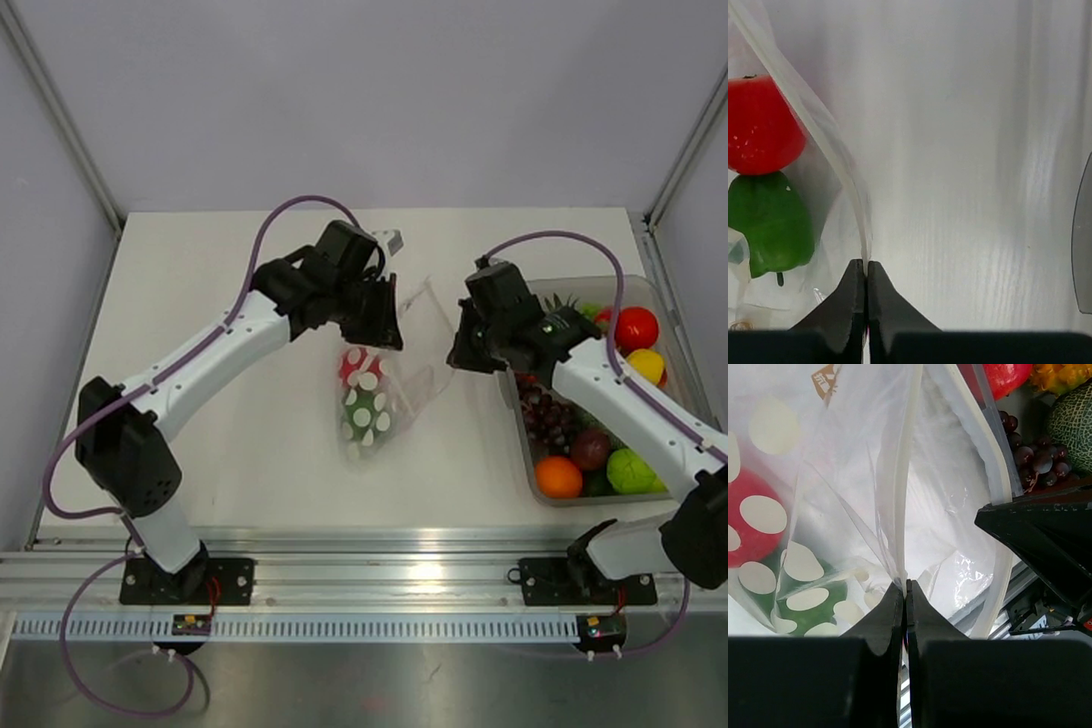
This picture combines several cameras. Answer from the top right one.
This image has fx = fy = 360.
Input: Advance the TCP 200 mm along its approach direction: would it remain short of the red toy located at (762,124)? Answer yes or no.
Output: No
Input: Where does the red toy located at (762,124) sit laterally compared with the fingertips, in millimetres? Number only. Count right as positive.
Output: -77
